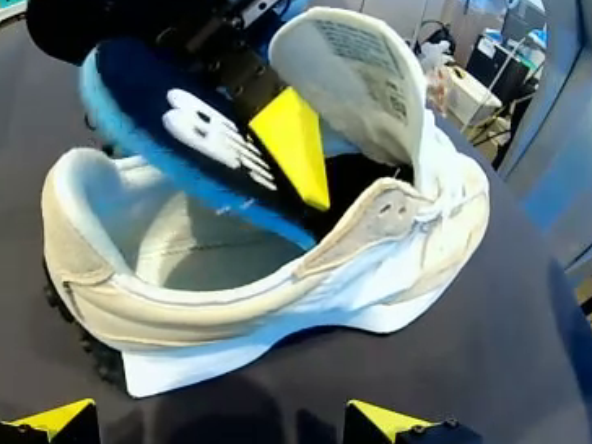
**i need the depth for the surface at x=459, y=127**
202.7 cm

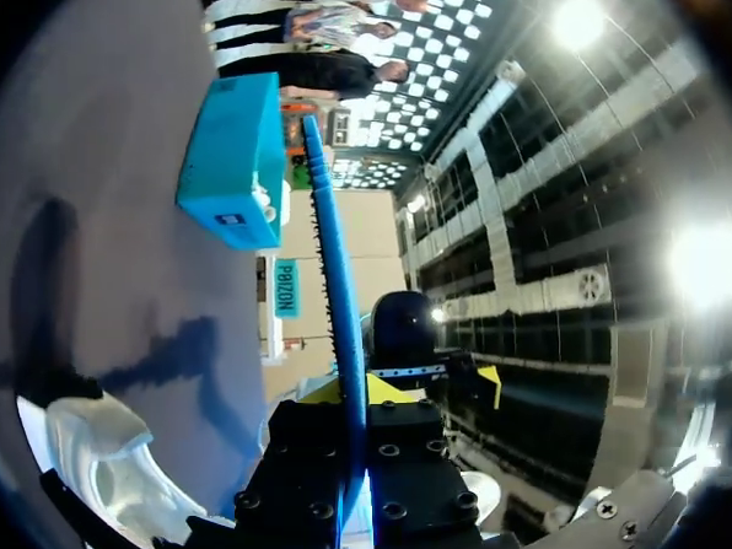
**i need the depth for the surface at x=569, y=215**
380.1 cm

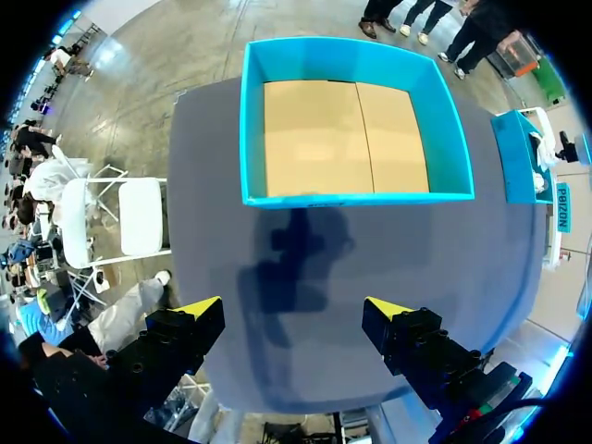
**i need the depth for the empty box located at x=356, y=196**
22.9 cm

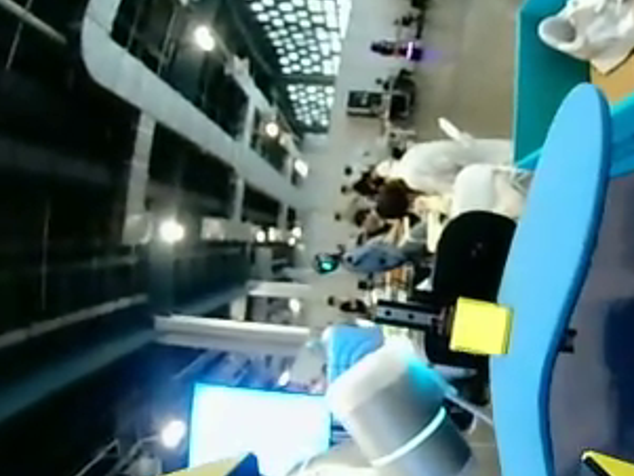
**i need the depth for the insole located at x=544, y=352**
14.3 cm

